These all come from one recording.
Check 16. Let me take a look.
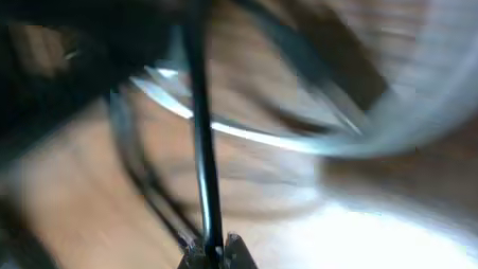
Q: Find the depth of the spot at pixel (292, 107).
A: 115 millimetres
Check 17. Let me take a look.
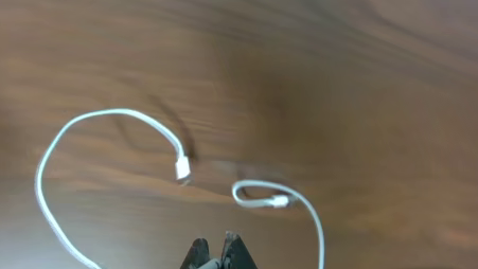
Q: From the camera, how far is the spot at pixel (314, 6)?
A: 435 millimetres
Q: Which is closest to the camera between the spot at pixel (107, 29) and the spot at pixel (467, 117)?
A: The spot at pixel (107, 29)
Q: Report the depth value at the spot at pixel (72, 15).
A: 359 millimetres
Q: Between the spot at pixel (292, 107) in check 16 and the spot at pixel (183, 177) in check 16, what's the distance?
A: 69 millimetres
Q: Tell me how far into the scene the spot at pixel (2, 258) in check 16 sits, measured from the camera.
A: 339 millimetres
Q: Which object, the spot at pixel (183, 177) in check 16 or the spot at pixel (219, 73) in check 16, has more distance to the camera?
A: The spot at pixel (183, 177) in check 16
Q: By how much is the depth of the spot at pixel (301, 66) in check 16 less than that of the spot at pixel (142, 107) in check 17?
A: 251 millimetres
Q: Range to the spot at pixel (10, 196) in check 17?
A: 313 millimetres
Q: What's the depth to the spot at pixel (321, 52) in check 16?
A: 105 millimetres
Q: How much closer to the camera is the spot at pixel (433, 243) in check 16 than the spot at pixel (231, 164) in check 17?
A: 276 millimetres
